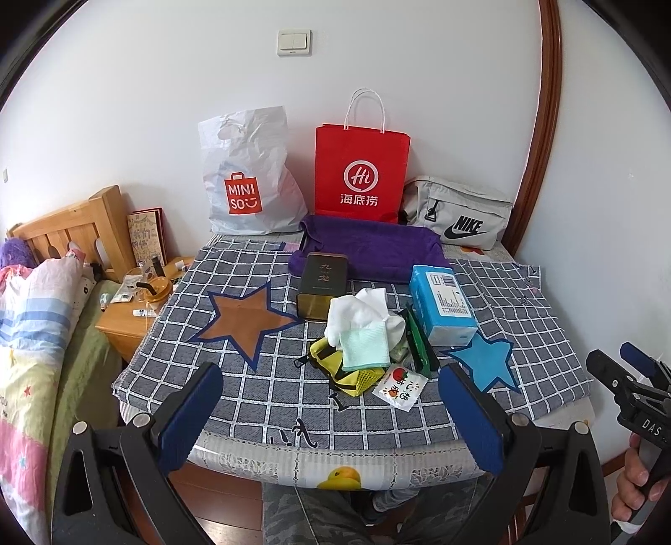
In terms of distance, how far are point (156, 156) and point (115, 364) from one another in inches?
28.56

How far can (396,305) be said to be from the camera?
482 mm

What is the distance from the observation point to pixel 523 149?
592 mm

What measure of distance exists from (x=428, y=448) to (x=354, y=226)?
21.36 inches

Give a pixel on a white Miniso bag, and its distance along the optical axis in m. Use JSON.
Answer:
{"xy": [248, 176], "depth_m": 0.500}

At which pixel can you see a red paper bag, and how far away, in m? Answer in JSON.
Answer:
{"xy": [363, 168], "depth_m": 0.573}

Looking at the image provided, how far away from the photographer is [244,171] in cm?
49.3

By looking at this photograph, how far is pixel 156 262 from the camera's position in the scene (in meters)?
0.68

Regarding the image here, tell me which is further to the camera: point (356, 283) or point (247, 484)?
point (247, 484)

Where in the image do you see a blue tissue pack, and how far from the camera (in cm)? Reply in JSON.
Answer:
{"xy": [440, 304], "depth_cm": 40.9}

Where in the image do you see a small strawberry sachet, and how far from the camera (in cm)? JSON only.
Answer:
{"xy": [401, 388], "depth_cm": 34.4}

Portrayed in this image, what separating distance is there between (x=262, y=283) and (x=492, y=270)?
58.8 centimetres

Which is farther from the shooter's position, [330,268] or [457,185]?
[457,185]

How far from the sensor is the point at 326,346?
37.5cm

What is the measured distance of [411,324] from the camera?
1.278 feet

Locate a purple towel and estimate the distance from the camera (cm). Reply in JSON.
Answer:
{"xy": [369, 247], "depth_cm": 62.1}

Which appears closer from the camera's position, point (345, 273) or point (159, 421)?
point (159, 421)

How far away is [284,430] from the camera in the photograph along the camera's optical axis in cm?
29.1

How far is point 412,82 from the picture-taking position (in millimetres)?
505

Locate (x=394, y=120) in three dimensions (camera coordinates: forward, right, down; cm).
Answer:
(58.6, 17.4, -47.2)

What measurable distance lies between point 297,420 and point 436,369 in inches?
8.78

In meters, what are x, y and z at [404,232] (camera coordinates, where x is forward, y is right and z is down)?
(0.658, 0.196, -0.156)

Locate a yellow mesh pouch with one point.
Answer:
(336, 369)
